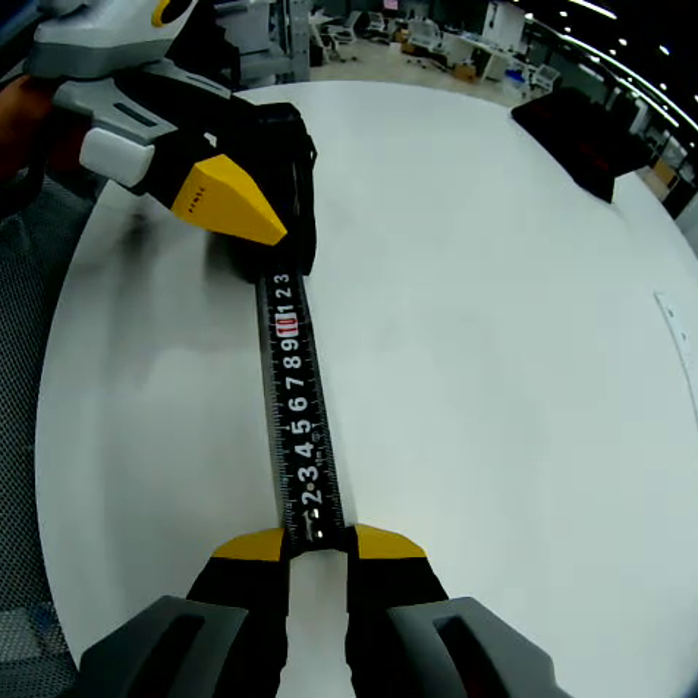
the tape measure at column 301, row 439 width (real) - 2 centimeters
